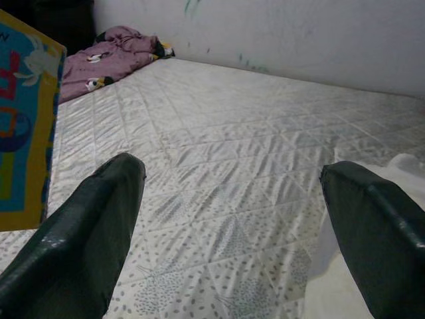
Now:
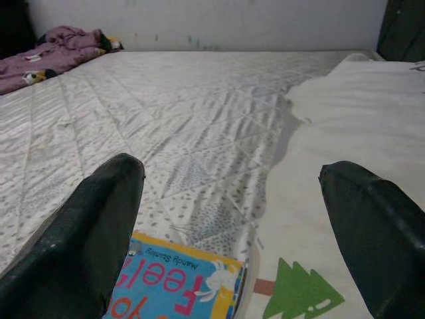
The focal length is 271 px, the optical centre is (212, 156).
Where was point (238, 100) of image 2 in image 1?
[282, 149]
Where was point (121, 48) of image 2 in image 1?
[172, 55]
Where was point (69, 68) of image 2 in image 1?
[124, 75]
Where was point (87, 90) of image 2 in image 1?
[142, 109]
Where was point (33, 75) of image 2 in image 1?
[94, 82]
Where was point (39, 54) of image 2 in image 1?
[99, 56]
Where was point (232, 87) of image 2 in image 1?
[278, 130]
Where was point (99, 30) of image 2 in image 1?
[155, 37]
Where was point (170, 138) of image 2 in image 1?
[218, 190]
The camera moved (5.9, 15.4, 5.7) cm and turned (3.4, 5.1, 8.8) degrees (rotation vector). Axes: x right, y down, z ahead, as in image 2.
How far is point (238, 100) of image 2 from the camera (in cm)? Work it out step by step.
Match in image 1: (282, 149)
Lens distortion: small
Corrected for the turn = (282, 149) rotated by (-3.4, -5.1, -8.8) degrees = (256, 156)
Disparity in y = 156 - 100 = 56 px
Pixels from centre = 156 - 156 = 0 px
Depth = (focal length × move down - pixels from centre × move ahead) / disparity = (271 × 15.4 - 0 × 5.7) / 56 = (4173.4 - 0) / 56 = 4173.4 / 56 = 74.5 cm
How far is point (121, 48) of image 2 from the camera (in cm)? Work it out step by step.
Match in image 1: (172, 55)
Lens distortion: small
Corrected for the turn = (172, 55) rotated by (-3.4, -5.1, -8.8) degrees = (134, 80)
Disparity in y = 80 - 48 = 32 px
Pixels from centre = 80 - 156 = -76 px
Depth = (focal length × move down - pixels from centre × move ahead) / disparity = (271 × 15.4 - (-76) × 5.7) / 32 = (4173.4 - (-433.2)) / 32 = 4606.6 / 32 = 144.0 cm
